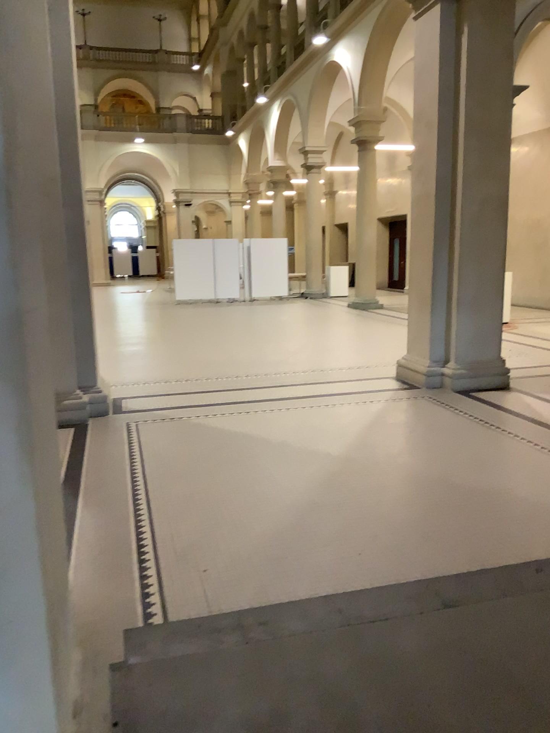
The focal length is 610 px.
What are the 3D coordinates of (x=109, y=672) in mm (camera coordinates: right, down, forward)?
(-605, 1153, 2223)

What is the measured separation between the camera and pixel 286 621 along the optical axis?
250 cm

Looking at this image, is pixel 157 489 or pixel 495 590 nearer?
pixel 495 590

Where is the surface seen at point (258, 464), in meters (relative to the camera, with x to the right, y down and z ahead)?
(-0.11, 0.75, 4.34)

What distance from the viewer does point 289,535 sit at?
3227 mm

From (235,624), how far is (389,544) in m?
1.00

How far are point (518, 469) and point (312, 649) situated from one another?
243cm

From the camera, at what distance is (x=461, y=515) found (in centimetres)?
344

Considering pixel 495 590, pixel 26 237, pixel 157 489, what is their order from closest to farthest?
pixel 26 237 < pixel 495 590 < pixel 157 489

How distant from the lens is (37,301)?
1.29 m

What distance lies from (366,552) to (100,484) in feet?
6.22

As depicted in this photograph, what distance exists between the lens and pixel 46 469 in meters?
1.48

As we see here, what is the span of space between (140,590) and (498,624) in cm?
154

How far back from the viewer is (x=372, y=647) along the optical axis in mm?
2334

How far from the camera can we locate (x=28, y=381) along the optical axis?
1284 millimetres

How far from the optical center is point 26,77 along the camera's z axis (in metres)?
1.22

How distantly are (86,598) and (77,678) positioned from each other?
0.96 meters

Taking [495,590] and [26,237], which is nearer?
[26,237]

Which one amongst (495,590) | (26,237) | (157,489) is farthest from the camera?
(157,489)

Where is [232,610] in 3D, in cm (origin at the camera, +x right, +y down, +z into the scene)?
(-18, 107, 258)

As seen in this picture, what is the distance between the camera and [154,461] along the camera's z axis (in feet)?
14.6

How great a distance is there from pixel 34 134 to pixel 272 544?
2404 millimetres
